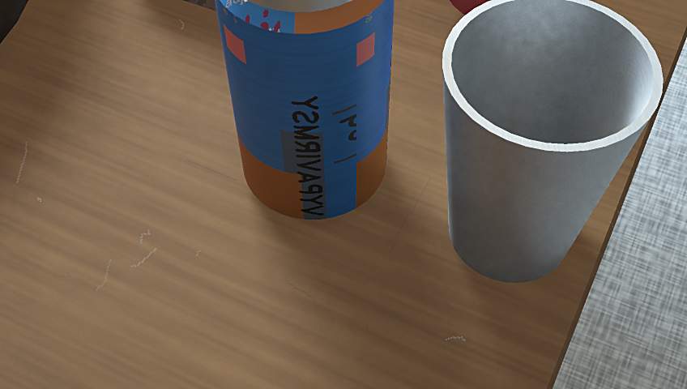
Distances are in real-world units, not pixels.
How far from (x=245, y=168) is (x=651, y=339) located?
2.617 ft

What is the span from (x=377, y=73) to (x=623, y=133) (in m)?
0.09

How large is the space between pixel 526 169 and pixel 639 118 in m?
0.04

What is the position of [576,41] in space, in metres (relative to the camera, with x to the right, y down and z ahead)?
(0.085, -0.055, 0.322)

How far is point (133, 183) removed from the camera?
1.282ft

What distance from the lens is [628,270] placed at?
3.583 feet

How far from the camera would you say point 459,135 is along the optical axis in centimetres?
29.7

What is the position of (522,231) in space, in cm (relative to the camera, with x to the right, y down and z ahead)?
(6.5, 1.3, 32.1)

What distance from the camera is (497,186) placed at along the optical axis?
301mm

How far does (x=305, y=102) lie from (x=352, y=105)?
0.062 feet

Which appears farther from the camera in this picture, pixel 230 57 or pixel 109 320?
pixel 109 320

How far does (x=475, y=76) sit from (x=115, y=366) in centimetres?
17.5

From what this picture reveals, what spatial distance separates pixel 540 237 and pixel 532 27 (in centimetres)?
7.7

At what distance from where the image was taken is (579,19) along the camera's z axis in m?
0.32

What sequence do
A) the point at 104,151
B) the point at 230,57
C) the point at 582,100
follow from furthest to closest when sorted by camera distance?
1. the point at 104,151
2. the point at 582,100
3. the point at 230,57

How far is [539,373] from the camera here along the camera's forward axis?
1.106 feet

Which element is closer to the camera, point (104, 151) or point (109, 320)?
point (109, 320)

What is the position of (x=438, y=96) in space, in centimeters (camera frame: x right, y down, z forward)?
(4.5, -4.6, 41.9)

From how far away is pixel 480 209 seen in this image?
321mm

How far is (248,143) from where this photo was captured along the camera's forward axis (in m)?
0.35

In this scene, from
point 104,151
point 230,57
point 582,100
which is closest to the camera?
point 230,57

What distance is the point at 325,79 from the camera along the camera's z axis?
303mm
